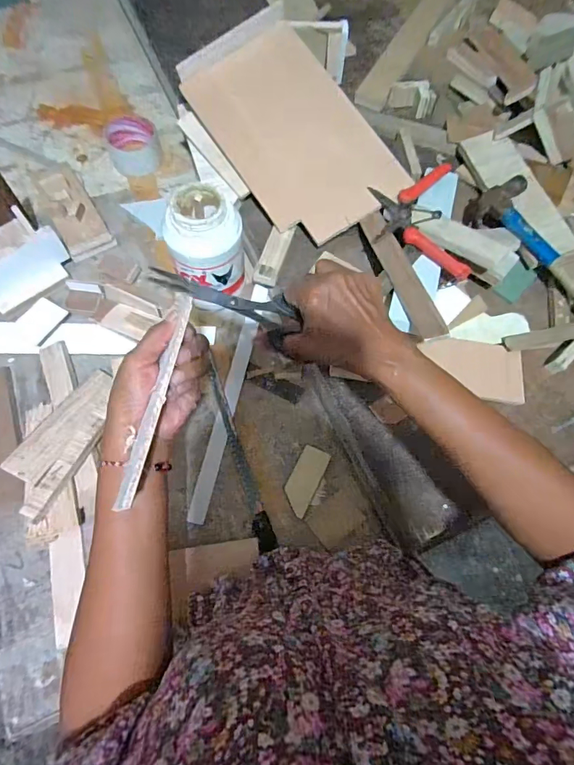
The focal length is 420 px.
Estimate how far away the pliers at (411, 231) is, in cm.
55.2
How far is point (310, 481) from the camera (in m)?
0.503
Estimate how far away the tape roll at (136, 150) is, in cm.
69.5
